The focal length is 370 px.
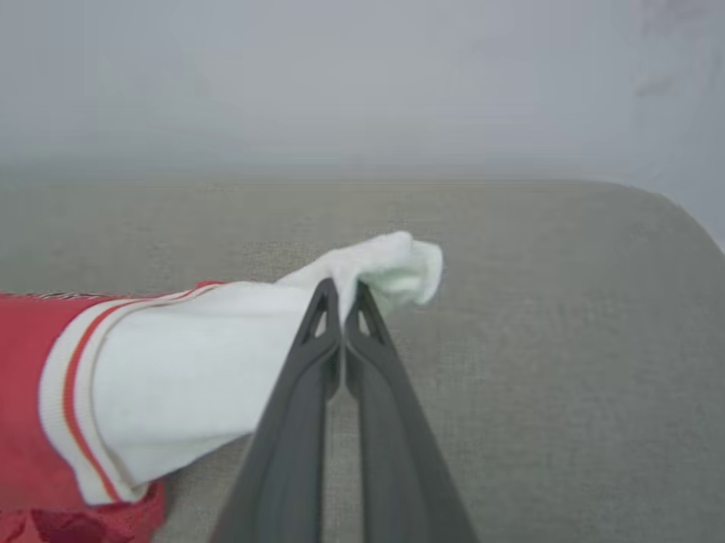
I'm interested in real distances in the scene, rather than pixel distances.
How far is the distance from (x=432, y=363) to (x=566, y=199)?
0.751 feet

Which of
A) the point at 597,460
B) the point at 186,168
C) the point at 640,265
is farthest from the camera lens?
the point at 186,168

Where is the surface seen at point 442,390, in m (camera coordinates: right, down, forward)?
(0.053, 0.078, 0.248)

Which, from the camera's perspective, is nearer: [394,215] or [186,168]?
[394,215]

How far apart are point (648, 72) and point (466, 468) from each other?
1.562ft

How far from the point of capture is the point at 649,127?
0.48m

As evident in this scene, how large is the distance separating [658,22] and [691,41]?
0.162ft

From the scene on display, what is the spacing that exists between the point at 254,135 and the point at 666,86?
509 mm

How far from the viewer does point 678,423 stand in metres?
0.24

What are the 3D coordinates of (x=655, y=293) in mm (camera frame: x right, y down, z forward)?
(232, 17, 299)

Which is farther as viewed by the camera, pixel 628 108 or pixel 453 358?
pixel 628 108

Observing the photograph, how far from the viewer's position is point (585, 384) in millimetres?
254

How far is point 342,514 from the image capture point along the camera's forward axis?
204mm

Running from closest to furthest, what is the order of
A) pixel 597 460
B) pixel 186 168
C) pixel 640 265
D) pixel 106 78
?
pixel 597 460 → pixel 640 265 → pixel 106 78 → pixel 186 168

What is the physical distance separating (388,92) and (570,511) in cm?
43.6

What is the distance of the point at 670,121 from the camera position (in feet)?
1.54

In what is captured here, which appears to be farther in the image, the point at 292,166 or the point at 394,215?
the point at 292,166

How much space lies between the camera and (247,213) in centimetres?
34.7

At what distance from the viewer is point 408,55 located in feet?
1.35

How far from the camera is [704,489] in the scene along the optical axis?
0.717ft

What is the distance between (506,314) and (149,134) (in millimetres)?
515

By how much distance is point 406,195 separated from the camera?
36.6cm

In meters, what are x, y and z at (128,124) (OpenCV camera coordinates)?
(-0.328, -0.206, 0.487)
